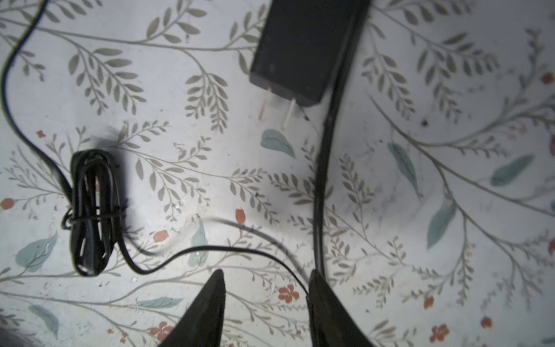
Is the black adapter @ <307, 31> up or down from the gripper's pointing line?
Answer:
up
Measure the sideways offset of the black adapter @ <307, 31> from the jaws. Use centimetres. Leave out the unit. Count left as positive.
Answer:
-1.8
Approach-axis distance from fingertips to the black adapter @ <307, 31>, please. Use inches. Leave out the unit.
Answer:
1.3
